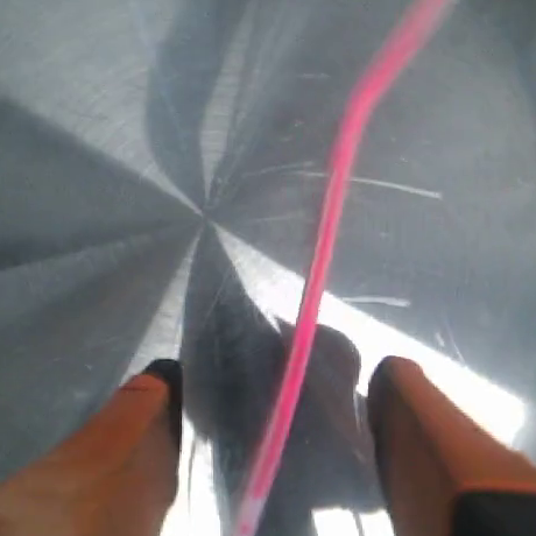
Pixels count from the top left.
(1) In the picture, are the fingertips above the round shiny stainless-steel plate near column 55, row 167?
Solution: No.
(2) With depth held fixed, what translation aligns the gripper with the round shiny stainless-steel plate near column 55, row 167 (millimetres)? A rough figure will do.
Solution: Left: 61 millimeters, then up: 38 millimeters.
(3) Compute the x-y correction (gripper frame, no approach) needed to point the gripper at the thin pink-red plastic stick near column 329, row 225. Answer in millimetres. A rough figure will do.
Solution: Right: 14 millimeters, then up: 21 millimeters.
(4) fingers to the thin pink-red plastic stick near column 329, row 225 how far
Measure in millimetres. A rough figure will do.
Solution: 59 millimeters.
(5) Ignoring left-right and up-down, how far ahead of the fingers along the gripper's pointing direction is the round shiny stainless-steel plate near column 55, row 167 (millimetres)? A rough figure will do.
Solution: 53 millimeters.
